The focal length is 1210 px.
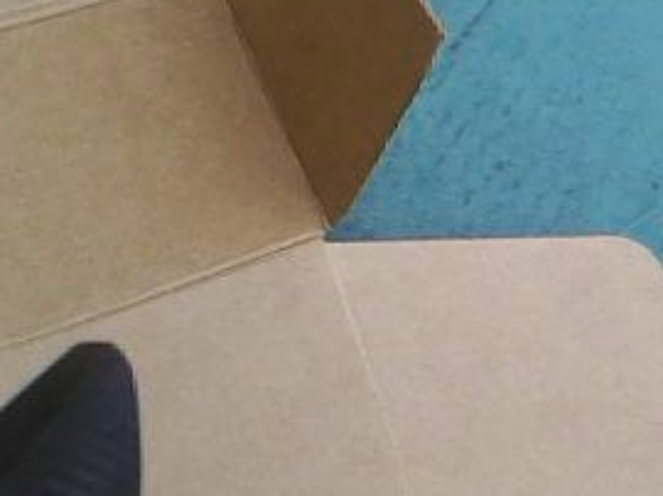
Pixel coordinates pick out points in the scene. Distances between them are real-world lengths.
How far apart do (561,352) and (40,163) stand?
164mm

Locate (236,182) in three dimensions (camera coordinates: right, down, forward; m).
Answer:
(-0.028, -0.019, 0.363)

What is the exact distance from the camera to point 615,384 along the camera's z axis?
1.217 ft

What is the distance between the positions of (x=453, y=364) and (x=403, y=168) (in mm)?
61

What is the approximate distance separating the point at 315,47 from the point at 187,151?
5.5 cm

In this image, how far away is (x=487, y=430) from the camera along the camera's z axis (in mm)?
362

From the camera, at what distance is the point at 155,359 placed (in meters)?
0.349

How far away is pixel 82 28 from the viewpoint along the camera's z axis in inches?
14.33

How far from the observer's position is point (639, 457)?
1.208 feet

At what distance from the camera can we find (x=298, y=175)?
367 millimetres

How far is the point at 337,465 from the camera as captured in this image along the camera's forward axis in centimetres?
35.3

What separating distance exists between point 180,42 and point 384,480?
0.143 metres

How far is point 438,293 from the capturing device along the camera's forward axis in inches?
14.45

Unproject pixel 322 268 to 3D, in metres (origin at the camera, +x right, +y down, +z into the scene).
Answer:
(-0.002, 0.006, 0.362)

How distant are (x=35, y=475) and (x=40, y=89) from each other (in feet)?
0.909

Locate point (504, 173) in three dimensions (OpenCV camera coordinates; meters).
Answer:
(0.054, -0.023, 0.379)

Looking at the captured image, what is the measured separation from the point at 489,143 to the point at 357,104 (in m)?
0.073

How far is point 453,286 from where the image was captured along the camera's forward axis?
368 millimetres
